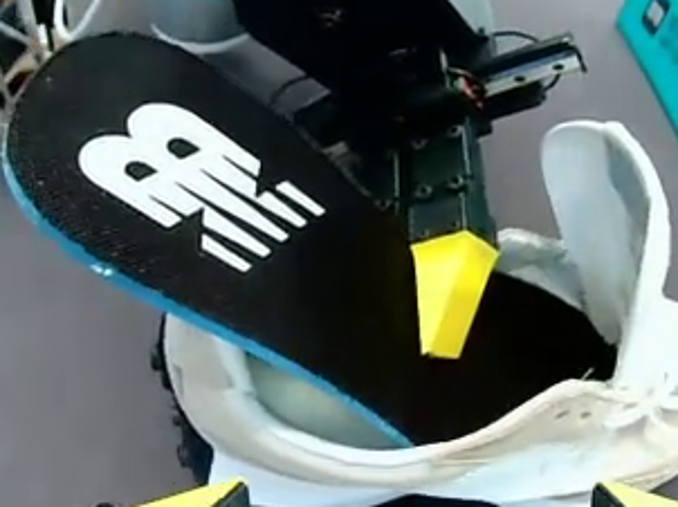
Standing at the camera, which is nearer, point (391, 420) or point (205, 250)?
point (205, 250)

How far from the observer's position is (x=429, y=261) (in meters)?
0.14

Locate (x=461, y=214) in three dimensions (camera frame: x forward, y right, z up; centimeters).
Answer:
(14.2, 3.7, 1.3)

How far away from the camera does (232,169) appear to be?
0.10m

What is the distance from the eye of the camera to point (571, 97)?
0.40m

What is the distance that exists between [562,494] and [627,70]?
0.50 m

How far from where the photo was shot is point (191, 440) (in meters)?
0.20

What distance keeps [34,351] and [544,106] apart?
0.42m

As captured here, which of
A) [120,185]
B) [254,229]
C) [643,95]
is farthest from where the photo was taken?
[643,95]

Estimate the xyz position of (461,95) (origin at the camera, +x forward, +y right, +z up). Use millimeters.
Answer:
(154, 40, 56)

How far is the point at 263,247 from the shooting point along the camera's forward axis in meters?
0.10

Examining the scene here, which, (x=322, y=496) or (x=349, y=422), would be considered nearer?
(x=349, y=422)

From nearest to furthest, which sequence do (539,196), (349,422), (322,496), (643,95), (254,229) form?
(254,229) < (349,422) < (322,496) < (539,196) < (643,95)

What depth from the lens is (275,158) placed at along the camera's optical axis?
0.12 metres

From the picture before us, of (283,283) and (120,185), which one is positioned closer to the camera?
(120,185)

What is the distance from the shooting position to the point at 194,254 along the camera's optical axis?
0.09 metres

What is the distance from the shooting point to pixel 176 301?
0.08 metres

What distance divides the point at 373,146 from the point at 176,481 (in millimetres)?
171

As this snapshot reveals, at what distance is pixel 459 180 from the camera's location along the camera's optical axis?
150 mm

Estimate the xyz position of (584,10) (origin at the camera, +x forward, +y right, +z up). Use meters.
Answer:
(0.553, 0.331, 0.368)

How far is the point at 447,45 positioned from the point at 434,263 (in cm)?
8.4

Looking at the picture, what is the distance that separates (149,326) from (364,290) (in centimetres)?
16.0

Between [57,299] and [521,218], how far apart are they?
0.975 ft
